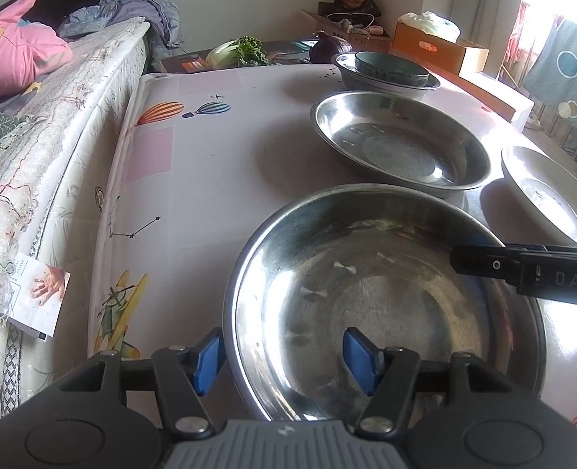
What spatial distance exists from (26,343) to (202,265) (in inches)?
6.72

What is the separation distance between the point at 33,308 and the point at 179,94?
362 mm

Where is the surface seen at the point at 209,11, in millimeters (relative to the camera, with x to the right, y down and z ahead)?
(-437, -1296, 1415)

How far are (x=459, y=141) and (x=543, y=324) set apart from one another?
252mm

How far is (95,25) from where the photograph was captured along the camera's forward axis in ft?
2.858

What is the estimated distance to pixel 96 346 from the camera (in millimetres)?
175

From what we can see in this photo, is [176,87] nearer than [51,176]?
No

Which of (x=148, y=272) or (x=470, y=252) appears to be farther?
(x=148, y=272)

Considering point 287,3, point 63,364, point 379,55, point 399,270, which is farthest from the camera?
point 287,3

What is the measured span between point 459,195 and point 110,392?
0.316 m

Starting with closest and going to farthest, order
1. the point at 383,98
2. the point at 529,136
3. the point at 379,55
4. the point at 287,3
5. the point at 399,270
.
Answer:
1. the point at 399,270
2. the point at 383,98
3. the point at 379,55
4. the point at 287,3
5. the point at 529,136

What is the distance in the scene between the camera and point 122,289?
0.194 metres

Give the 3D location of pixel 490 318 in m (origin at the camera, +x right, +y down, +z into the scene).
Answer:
(0.123, 0.048, 0.156)

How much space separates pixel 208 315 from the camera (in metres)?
0.181

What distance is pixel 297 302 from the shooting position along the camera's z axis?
0.550 ft

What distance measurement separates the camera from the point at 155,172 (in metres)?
0.280

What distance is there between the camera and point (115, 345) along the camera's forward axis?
16.7 centimetres

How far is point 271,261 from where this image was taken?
0.553ft

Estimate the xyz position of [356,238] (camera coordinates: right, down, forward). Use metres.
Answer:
(0.043, 0.002, 0.194)

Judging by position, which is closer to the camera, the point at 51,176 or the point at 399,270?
the point at 399,270

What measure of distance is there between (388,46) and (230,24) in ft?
3.020

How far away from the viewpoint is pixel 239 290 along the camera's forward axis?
141 mm

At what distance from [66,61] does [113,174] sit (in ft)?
1.820
